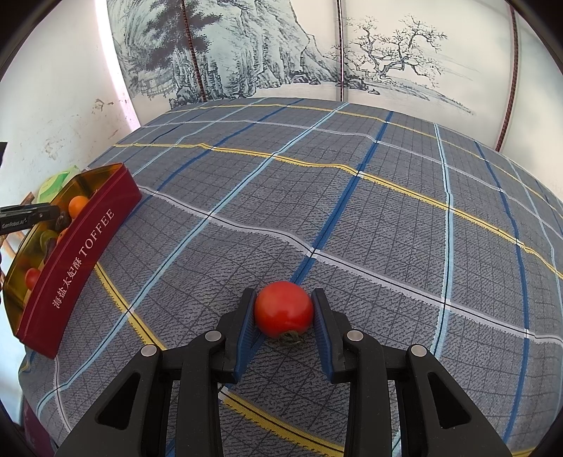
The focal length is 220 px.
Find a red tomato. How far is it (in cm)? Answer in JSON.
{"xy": [283, 308], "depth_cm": 10.0}
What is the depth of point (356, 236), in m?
0.158
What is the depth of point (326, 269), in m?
0.142
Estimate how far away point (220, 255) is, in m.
0.158
